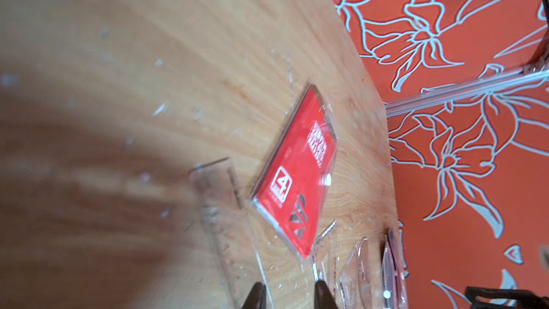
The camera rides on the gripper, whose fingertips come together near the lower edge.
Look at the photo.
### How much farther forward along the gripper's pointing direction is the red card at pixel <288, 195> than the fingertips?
About 3.3 in.

